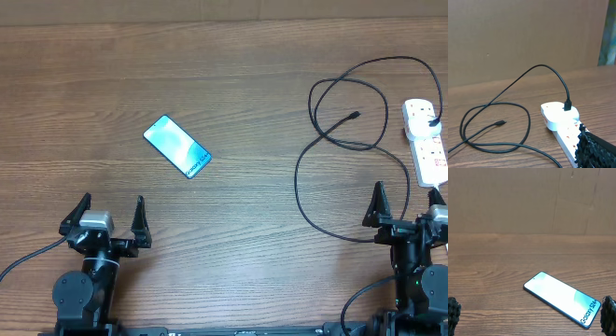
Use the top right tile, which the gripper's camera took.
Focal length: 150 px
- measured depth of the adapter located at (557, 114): 32.6 cm
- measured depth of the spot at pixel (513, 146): 31.9 cm
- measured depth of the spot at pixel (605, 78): 60.5 cm
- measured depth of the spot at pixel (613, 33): 67.8 cm
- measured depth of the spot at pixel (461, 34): 52.1 cm
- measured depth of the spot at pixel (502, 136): 34.2 cm
